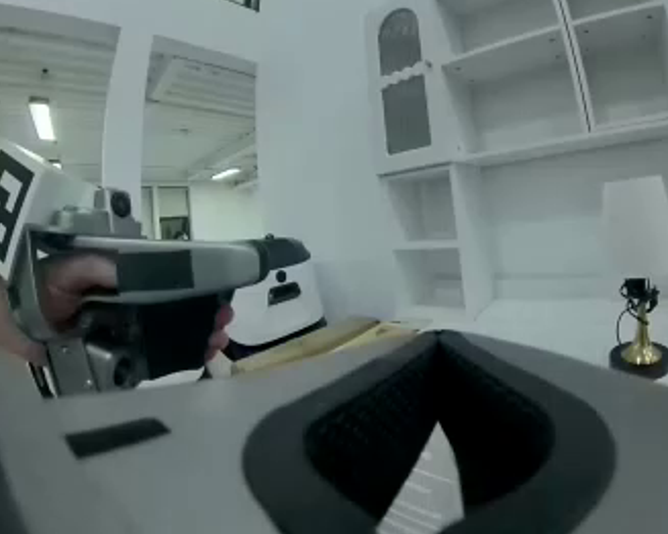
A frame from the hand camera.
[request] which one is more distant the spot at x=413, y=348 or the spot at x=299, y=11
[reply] the spot at x=299, y=11
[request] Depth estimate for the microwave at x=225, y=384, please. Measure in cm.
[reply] not in this picture
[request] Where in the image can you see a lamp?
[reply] x=640, y=273
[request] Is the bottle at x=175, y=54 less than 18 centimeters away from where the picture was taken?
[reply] not in the image
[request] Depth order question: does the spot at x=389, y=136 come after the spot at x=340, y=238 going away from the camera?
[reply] nope
